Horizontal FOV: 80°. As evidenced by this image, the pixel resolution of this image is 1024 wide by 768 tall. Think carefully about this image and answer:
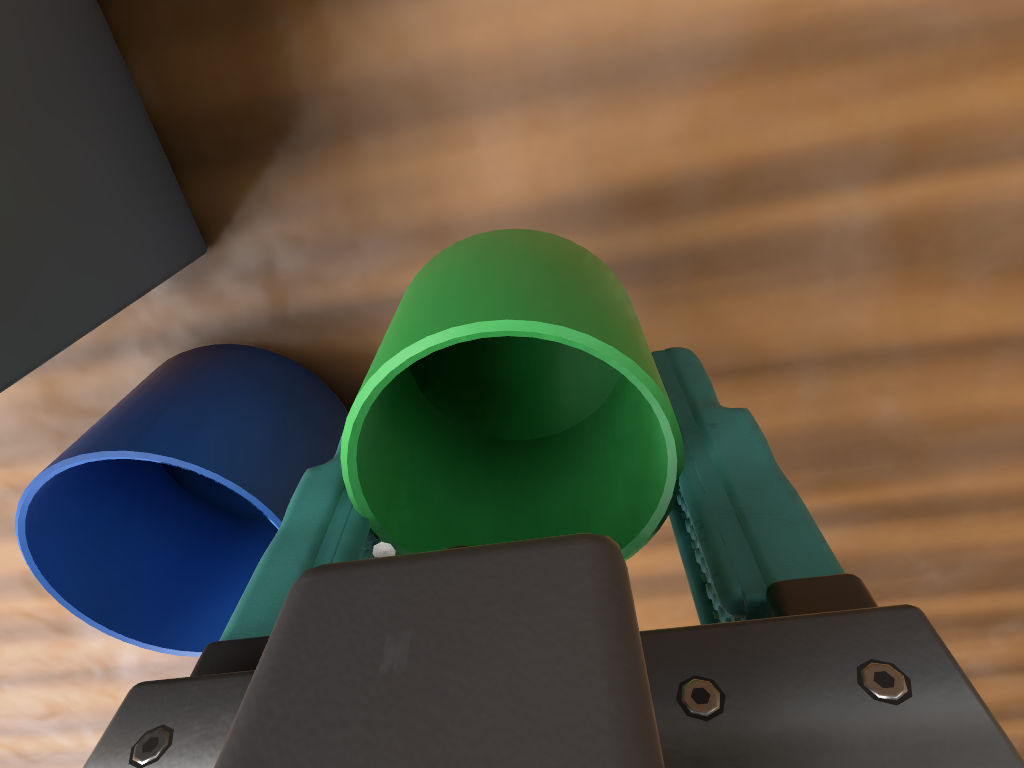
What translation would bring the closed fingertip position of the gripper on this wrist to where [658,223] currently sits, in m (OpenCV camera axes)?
(0.045, -0.063, 0.047)

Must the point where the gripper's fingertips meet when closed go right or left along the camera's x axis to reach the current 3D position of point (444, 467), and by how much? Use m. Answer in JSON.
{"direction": "left", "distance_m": 0.021}

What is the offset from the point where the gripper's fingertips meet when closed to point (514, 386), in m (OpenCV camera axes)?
(-0.004, -0.008, 0.002)

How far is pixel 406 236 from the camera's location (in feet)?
0.69

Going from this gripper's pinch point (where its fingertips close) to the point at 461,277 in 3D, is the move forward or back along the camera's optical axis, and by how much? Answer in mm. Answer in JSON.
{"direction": "back", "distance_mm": 41}

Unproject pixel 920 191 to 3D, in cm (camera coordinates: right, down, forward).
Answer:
(13.3, -6.3, 19.8)

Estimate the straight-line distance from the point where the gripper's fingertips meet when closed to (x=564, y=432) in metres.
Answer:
0.01

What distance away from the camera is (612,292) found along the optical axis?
125 millimetres

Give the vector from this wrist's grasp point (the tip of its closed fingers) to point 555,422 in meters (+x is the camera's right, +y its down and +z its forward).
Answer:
(0.007, 0.002, 0.008)

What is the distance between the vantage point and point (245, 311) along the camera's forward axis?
22.5 centimetres

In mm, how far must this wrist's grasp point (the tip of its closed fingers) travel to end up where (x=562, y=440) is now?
13

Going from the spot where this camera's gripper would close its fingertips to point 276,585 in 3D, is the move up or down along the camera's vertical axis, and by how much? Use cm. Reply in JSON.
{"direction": "down", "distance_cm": 2.5}

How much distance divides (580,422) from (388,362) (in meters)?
0.08

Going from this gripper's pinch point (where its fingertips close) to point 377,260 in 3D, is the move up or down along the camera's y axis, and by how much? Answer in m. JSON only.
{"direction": "up", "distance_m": 0.052}

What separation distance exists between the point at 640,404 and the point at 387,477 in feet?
0.19

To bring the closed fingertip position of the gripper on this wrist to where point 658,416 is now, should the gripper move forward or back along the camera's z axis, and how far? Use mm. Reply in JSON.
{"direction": "back", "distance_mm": 54}

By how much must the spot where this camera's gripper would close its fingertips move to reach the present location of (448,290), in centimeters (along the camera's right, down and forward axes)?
(-1.6, -2.6, -4.5)

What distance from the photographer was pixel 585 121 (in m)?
0.19

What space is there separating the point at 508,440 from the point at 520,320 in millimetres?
78

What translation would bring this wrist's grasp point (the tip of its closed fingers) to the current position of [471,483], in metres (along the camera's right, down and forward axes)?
(-0.014, 0.016, -0.008)
